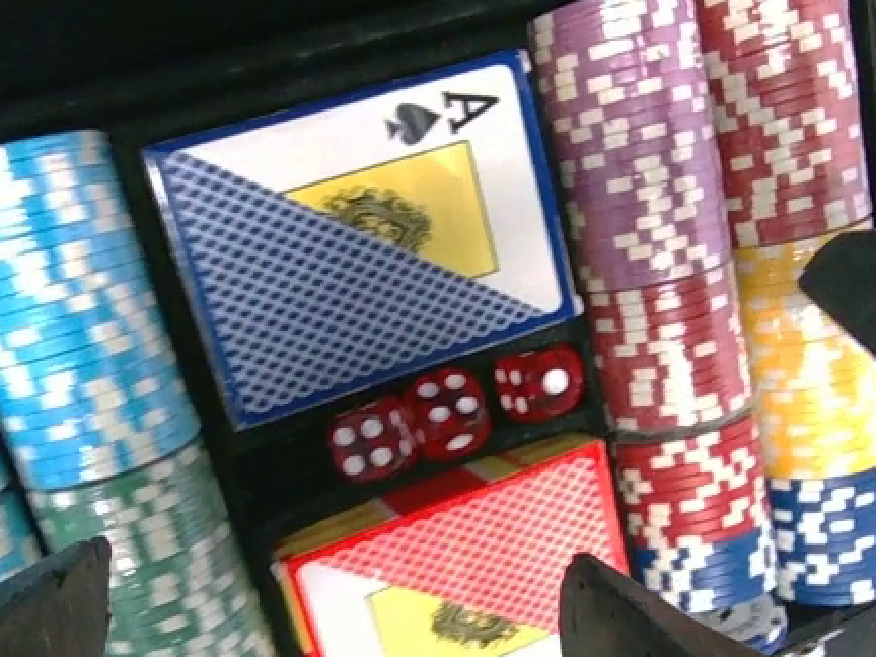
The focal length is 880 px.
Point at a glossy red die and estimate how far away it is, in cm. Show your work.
Location: (540, 376)
Edge pixels: (497, 395), (582, 375)
Size in the image = sqrt((582 - 497)^2 + (395 - 375)^2) = 87 px
Actual size: about 2.3 cm
Depth = focal length * actual size / size in the image = 880 * 2.3 / 87 = 23.3 cm
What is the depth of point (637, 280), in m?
0.21
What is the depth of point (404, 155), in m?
0.20
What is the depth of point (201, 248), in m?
0.19
